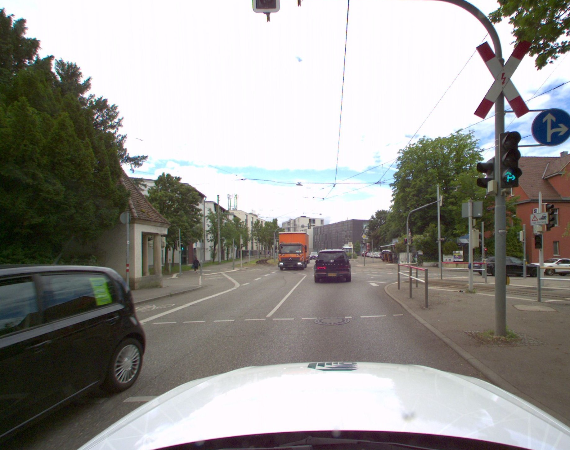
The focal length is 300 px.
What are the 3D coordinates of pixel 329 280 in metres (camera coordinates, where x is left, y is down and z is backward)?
(-2.52, 3.00, -16.12)

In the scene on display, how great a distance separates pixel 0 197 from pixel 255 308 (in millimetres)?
8088

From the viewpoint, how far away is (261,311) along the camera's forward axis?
7.94 m

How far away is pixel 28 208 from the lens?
10.5 metres

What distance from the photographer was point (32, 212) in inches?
411

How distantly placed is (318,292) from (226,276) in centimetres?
1437

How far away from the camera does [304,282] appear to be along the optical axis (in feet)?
50.7

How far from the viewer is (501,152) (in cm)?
437

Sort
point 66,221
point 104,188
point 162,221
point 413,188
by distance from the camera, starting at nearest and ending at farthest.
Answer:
point 66,221 → point 104,188 → point 162,221 → point 413,188

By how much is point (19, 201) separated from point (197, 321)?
7.11 m

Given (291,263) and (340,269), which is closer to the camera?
(340,269)

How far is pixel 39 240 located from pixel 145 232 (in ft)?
13.3

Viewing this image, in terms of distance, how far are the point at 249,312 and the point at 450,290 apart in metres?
6.87

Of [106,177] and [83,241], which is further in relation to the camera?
[83,241]

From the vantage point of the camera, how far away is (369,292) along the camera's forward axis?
10066 mm

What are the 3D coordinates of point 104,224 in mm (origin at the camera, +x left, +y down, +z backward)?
(6429, 52, -12091)

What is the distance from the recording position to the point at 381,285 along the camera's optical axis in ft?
39.4

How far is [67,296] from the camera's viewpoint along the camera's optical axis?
11.3ft

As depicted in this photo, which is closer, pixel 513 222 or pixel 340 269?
pixel 340 269

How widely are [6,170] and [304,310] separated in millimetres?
9155

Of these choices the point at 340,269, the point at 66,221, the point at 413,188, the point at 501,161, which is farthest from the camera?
the point at 413,188

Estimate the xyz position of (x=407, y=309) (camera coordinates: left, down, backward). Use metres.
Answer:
(-2.97, 2.01, -6.76)

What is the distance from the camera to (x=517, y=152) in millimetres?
4246
